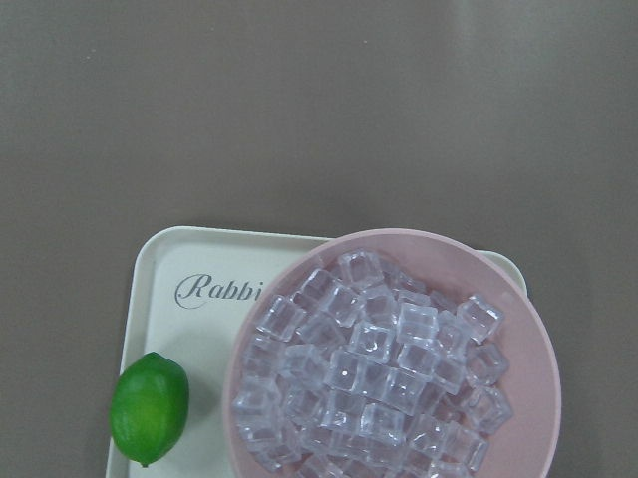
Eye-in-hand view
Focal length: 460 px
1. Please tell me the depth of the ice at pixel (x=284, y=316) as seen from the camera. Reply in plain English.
The range from the camera to the ice at pixel (x=284, y=316) is 29.0 centimetres.
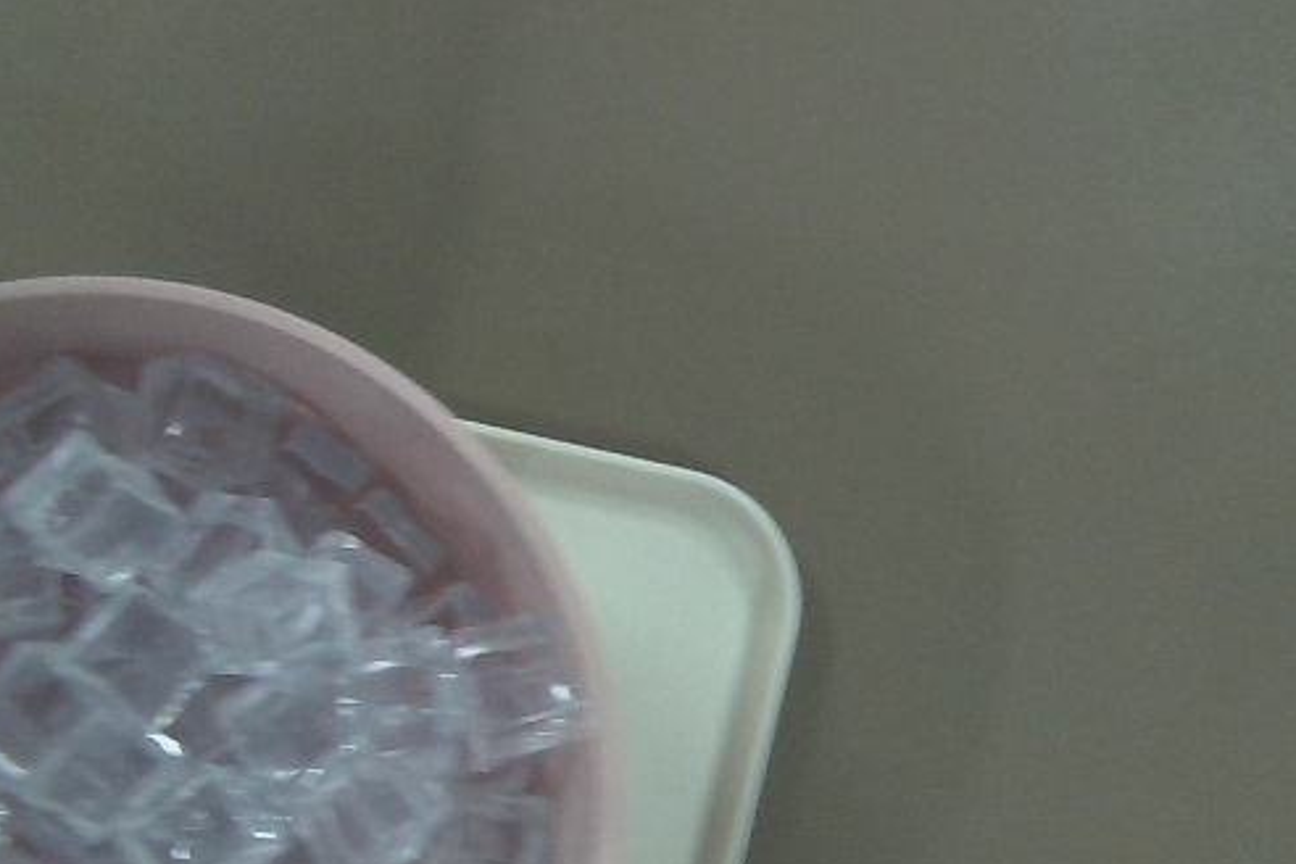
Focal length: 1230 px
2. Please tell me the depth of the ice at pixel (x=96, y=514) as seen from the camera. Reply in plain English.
The range from the camera to the ice at pixel (x=96, y=514) is 24.8 centimetres.
